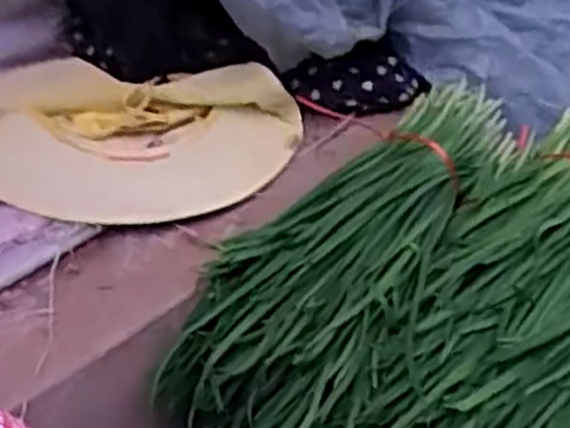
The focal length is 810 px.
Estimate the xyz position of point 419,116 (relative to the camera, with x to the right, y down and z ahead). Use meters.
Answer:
(0.142, -0.103, 0.848)

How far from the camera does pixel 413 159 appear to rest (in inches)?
29.74

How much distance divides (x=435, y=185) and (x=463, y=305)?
175mm

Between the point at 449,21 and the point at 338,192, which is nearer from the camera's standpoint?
the point at 338,192

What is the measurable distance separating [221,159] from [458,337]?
0.332 meters

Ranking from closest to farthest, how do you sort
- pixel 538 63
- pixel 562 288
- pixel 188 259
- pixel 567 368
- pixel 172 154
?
1. pixel 567 368
2. pixel 562 288
3. pixel 188 259
4. pixel 172 154
5. pixel 538 63

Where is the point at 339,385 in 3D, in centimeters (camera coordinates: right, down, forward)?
(4.2, 13.4, 62.7)

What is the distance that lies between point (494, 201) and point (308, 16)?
0.810 ft

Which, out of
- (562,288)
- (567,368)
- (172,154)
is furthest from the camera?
(172,154)

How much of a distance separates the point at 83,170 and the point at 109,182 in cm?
2.9

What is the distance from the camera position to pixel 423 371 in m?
0.602

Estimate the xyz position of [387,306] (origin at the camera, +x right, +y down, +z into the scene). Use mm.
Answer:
(83, 75, 653)

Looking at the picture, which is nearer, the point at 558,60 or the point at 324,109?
the point at 324,109

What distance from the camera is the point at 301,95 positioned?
0.856 meters

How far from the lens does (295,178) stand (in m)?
0.830

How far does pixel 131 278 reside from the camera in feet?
2.276

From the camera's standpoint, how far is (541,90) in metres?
0.917

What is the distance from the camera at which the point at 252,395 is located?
666mm

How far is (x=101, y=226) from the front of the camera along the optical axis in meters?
0.735

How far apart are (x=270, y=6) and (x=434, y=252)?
287 mm

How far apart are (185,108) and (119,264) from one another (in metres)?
0.213

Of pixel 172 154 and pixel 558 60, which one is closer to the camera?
pixel 172 154

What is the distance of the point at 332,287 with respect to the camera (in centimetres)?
68.8
